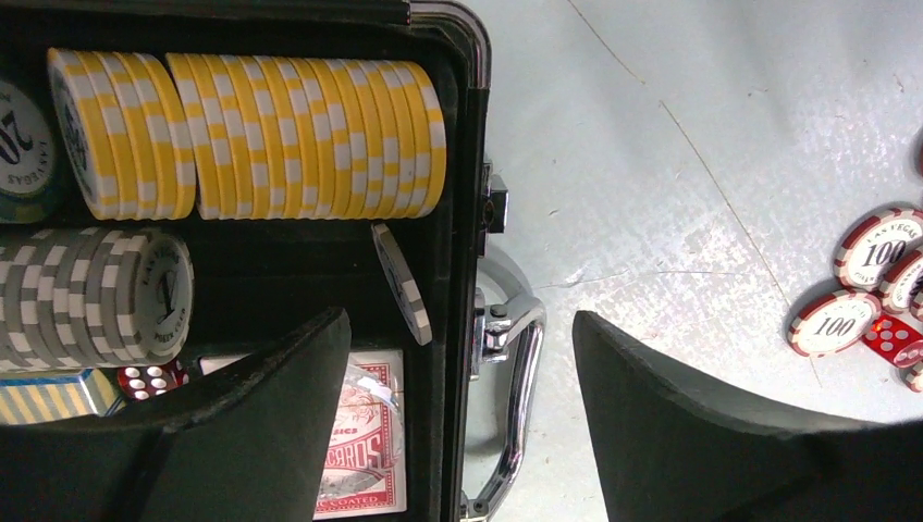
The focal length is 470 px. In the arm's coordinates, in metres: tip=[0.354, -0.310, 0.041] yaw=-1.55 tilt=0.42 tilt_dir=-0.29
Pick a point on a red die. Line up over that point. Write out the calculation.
Red die: pixel (145, 381)
Where the gripper would land: (457, 317)
Gap right in the picture: about -0.099 m
Gap up in the picture: about -0.018 m
Picture right, in the arm's axes = (cos(yaw), sin(yaw)) = (cos(-1.55), sin(-1.55)) = (0.021, -1.000)
Picture up, in the arm's axes = (-sin(yaw), cos(yaw)) = (1.000, 0.021)
Move = gap right * picture right + gap up * picture up = -0.099 * (0.021, -1.000) + (-0.018) * (1.000, 0.021) = (-0.020, 0.099) m
Target = tip + move = (0.354, -0.310) + (-0.020, 0.099) = (0.334, -0.211) m
Distance to move = sqrt((-0.020)^2 + 0.099^2) = 0.101 m
Lined up already (within 0.02 m)? 0.101 >= 0.02, so no
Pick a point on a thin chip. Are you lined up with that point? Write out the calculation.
Thin chip: pixel (832, 323)
Where the gripper would land: (457, 317)
Gap right in the picture: about 0.176 m
Gap up in the picture: about -0.038 m
Picture right, in the arm's axes = (cos(yaw), sin(yaw)) = (cos(-1.55), sin(-1.55)) = (0.021, -1.000)
Picture up, in the arm's axes = (-sin(yaw), cos(yaw)) = (1.000, 0.021)
Move = gap right * picture right + gap up * picture up = 0.176 * (0.021, -1.000) + (-0.038) * (1.000, 0.021) = (-0.034, -0.177) m
Target = tip + move = (0.354, -0.310) + (-0.034, -0.177) = (0.320, -0.487) m
Distance to move = sqrt((-0.034)^2 + (-0.177)^2) = 0.180 m
Lined up (within 0.02 m)? 0.180 >= 0.02, so no
